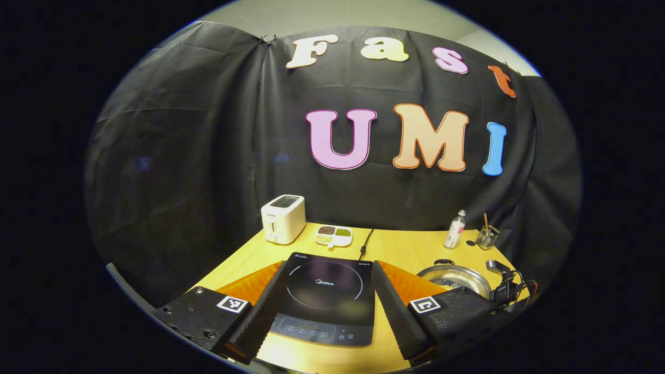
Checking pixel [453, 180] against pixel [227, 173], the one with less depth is pixel [453, 180].
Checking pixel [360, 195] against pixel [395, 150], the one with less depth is pixel [395, 150].
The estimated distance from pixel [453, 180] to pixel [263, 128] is 92.6 cm.
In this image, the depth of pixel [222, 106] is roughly 57.4 cm.
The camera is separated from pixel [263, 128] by 73.8 cm.
